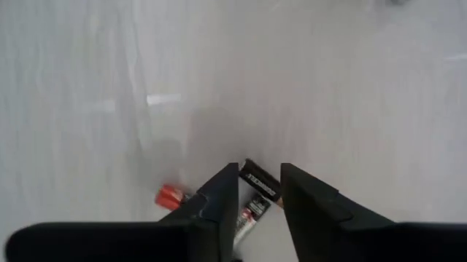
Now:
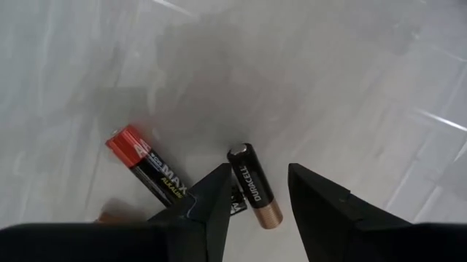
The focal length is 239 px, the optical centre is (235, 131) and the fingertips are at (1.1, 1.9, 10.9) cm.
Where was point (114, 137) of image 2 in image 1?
[157, 194]
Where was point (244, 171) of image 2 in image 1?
[251, 177]
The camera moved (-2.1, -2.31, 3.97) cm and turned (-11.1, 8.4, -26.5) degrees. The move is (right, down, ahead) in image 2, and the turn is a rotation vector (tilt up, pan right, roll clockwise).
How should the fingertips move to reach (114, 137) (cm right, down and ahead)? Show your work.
In image 1: (157, 194)
Lens distortion: small
Without the rotation = (157, 194) rotated by (11.1, -8.4, 26.5) degrees = (108, 99)
Shift in y = 99 - 137 = -38 px
Pixels from centre = 99 - 131 = -32 px
Depth = (focal length * move down - pixels from centre * move ahead) / shift = (239 * (-2.31) - (-32) * 3.97) / (-38) = (-552.09 - (-127.04)) / (-38) = -425.05 / (-38) = 11.2 cm
Right of the camera = (x - centre x) * depth / focal length = (114 - 235) * 11.2 / 239 = -5.7 cm
Down from the camera = (y - centre y) * depth / focal length = (137 - 131) * 11.2 / 239 = 0.3 cm
Offset = (right, down, depth) - fingertips = (-5.7, 0.3, 11.2) - (1.1, 1.9, 10.9) = (-6.8, -1.6, 0.3) cm
Between the fingers? no
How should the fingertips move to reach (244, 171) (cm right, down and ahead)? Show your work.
In image 1: (251, 177)
Lens distortion: small
Without the rotation = (251, 177) rotated by (11.1, -8.4, 26.5) degrees = (206, 126)
Shift in y = 126 - 171 = -45 px
Pixels from centre = 126 - 131 = -5 px
Depth = (focal length * move down - pixels from centre * move ahead) / shift = (239 * (-2.31) - (-5) * 3.97) / (-45) = (-552.09 - (-19.85)) / (-45) = -532.24 / (-45) = 11.8 cm
Right of the camera = (x - centre x) * depth / focal length = (244 - 235) * 11.8 / 239 = 0.4 cm
Down from the camera = (y - centre y) * depth / focal length = (171 - 131) * 11.8 / 239 = 2.0 cm
Offset = (right, down, depth) - fingertips = (0.4, 2.0, 11.8) - (1.1, 1.9, 10.9) = (-0.7, 0.1, 0.9) cm
Between the fingers? maybe
